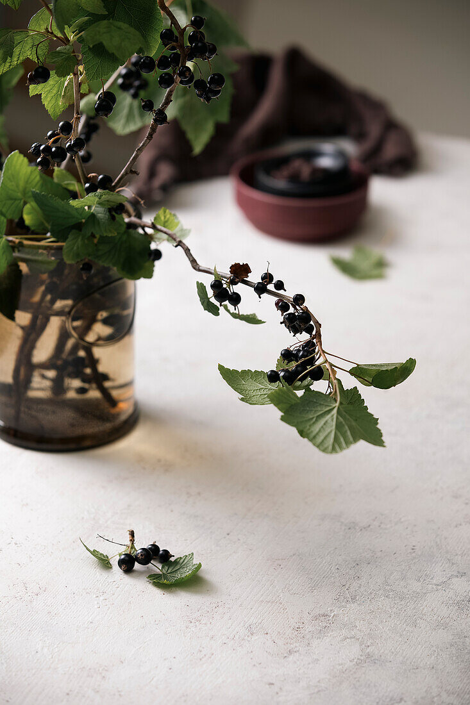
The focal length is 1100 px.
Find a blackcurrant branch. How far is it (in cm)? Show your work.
Location: (247, 283)
Opposite edges: (128, 218), (338, 387)
Size in the image = sqrt((338 - 128)**2 + (387 - 218)**2) = 270 px
Real size ~ 18.6 cm
Distance from the camera = focal length * real size / size in the image = 1100 * 18.6 / 270 = 75.8 cm
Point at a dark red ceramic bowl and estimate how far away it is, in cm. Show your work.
Location: (299, 209)
Opposite edges: (236, 197), (361, 213)
Size in the image = sqrt((361 - 236)**2 + (213 - 197)**2) = 126 px
Real size ~ 13.0 cm
Distance from the camera = focal length * real size / size in the image = 1100 * 13.0 / 126 = 113.5 cm
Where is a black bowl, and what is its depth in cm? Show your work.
Location: (320, 175)
Opposite edges: (253, 179), (350, 170)
Size in the image = sqrt((350 - 253)**2 + (179 - 170)**2) = 97 px
Real size ~ 10.2 cm
Distance from the camera = focal length * real size / size in the image = 1100 * 10.2 / 97 = 115.7 cm
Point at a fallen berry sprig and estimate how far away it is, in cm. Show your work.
Location: (146, 558)
Opposite edges: (83, 544), (197, 571)
Size in the image = sqrt((197 - 83)**2 + (571 - 544)**2) = 117 px
Real size ~ 8.2 cm
Distance from the camera = focal length * real size / size in the image = 1100 * 8.2 / 117 = 77.1 cm
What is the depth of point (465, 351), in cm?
98.1
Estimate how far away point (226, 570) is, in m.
0.774
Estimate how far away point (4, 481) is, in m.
0.824
